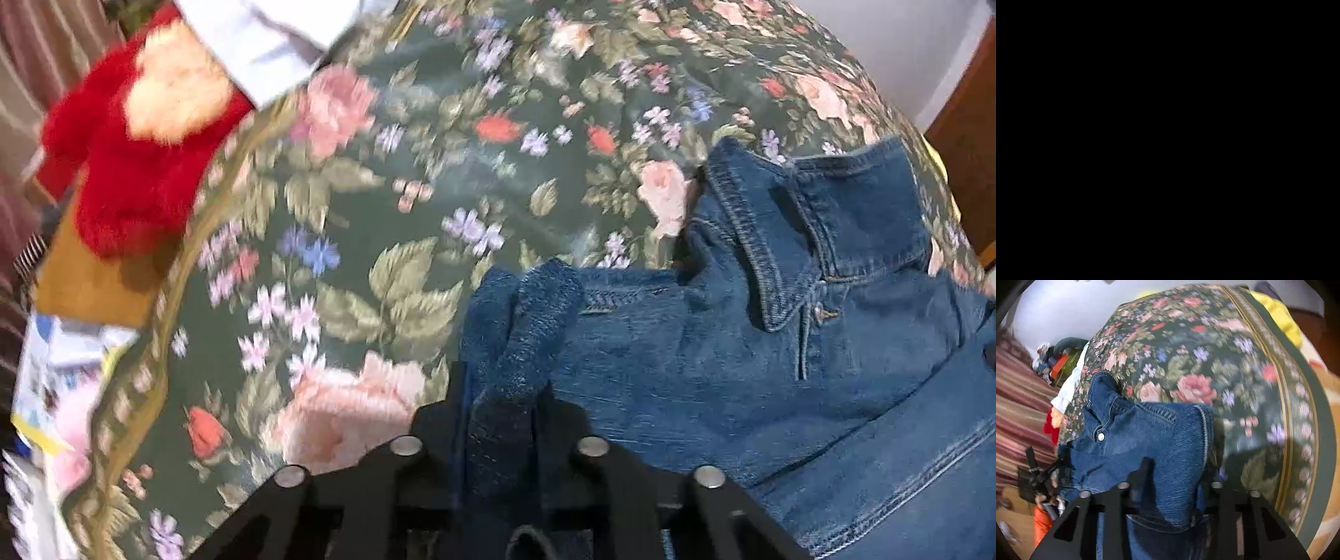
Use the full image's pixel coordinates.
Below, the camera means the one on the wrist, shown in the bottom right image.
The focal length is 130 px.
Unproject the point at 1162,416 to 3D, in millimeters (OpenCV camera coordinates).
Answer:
(-8, -10, 142)

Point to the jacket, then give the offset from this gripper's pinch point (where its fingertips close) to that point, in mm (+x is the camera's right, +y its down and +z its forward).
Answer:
[1146,435], offset (-28, -24, 28)

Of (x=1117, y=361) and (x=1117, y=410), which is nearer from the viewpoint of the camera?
(x=1117, y=410)

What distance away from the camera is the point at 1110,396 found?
7.94 inches

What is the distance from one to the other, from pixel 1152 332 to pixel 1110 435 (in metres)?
0.215

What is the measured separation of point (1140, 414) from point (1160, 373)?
0.068 metres

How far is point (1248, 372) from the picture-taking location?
11.2 centimetres

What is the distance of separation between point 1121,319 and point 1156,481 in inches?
24.08

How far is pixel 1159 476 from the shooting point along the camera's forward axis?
0.092 meters

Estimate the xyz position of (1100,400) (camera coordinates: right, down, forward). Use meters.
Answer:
(-0.129, -0.046, 0.221)

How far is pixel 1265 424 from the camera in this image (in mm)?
97

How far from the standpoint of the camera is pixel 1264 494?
0.083 meters

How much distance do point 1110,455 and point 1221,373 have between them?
21.9 centimetres

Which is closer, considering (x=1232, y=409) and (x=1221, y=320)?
(x=1232, y=409)

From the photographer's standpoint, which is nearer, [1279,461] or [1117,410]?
[1279,461]

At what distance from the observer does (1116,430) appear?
8.69 inches

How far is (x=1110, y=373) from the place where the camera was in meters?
0.263

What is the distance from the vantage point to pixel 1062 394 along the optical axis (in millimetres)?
527

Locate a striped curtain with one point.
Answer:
(1019, 400)
